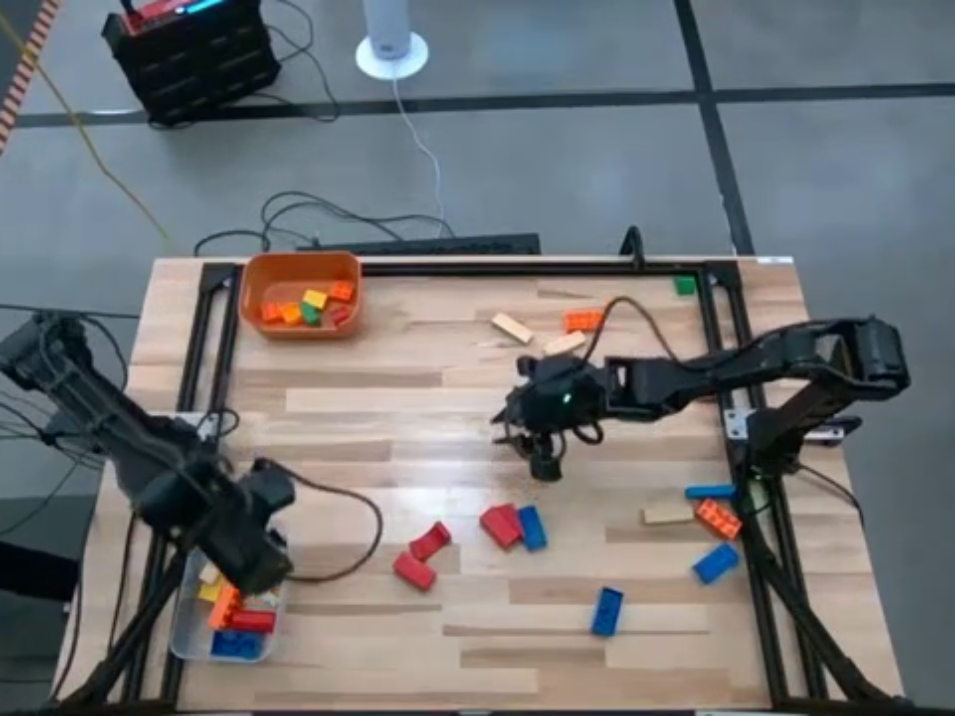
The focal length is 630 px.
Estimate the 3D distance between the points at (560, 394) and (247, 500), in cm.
39.5
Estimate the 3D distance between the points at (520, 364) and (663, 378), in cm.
22.0
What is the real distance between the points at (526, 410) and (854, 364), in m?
0.38
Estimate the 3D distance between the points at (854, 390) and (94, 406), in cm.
78.7
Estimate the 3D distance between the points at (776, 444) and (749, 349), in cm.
23.5
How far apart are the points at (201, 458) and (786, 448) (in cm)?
75.6
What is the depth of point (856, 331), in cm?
69.2
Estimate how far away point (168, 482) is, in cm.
60.7
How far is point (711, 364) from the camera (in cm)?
74.5
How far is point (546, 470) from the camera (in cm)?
85.8
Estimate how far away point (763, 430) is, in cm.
89.1
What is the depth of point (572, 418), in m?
0.86
